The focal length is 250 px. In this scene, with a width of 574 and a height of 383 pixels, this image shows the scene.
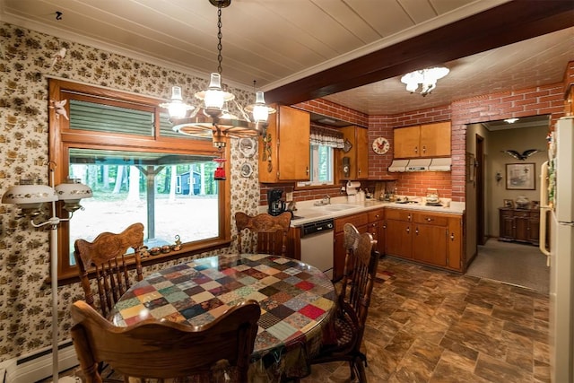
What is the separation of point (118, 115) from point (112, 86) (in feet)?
0.74

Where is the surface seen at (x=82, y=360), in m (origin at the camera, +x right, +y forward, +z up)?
(-0.55, 0.69, -0.46)

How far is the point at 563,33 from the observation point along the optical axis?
1.91 m

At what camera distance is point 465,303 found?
110 inches

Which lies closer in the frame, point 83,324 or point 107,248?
point 83,324

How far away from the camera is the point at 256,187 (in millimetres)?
3074

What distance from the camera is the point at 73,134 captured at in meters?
1.90

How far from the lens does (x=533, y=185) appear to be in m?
5.09

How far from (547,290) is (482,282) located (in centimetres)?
63

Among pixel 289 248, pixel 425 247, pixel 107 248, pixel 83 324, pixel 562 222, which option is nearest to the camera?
pixel 83 324

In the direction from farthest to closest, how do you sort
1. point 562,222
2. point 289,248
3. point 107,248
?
point 289,248 → point 107,248 → point 562,222

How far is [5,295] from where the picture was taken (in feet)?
5.44

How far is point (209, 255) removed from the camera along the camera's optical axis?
8.80 feet

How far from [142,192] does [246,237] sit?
1.18 m

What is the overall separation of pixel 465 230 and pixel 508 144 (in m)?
3.11

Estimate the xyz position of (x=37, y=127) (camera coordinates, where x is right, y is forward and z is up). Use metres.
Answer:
(-1.73, 1.76, 0.44)

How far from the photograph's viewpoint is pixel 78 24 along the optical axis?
68.3 inches

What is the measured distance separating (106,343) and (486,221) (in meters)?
7.00

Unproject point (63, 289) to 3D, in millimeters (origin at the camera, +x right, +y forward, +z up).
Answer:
(-1656, 1875, -723)

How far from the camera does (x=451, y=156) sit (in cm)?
380

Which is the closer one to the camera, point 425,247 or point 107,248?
point 107,248

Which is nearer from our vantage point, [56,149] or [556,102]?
[56,149]

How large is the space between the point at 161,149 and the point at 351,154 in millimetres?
2998
